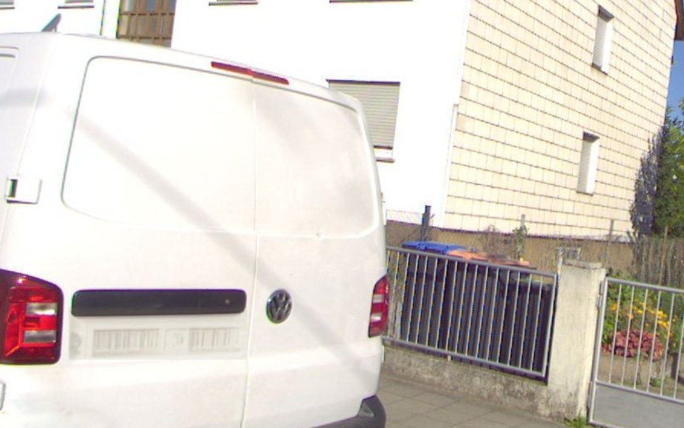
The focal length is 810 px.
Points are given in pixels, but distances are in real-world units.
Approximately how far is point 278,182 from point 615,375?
17.0ft

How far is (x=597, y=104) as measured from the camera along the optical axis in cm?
1804

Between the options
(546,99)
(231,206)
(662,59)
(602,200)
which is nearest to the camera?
(231,206)

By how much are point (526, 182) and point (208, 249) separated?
13172 mm

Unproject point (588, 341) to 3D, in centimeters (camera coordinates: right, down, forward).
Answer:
(179, 89, 569)

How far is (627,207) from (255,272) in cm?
1870

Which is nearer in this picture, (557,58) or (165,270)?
(165,270)

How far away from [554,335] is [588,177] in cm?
1327

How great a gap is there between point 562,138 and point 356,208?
13895mm

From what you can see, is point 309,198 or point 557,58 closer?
point 309,198

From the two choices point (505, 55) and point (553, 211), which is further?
point (553, 211)

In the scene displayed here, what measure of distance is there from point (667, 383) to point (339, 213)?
529 centimetres

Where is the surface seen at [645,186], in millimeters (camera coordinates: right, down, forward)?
(8284, -719, 21260)

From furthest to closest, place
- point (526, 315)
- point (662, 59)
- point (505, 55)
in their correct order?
point (662, 59) → point (505, 55) → point (526, 315)

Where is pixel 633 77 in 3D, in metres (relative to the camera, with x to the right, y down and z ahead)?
(7.31, -3.30, 19.61)

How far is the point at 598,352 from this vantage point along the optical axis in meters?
5.80

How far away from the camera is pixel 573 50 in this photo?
54.8 feet

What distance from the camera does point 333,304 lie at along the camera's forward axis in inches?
139

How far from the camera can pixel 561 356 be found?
581cm

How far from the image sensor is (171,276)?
3.00 m

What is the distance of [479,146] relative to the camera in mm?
14041

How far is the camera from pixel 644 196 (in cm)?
2124

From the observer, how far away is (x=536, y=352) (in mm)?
5989
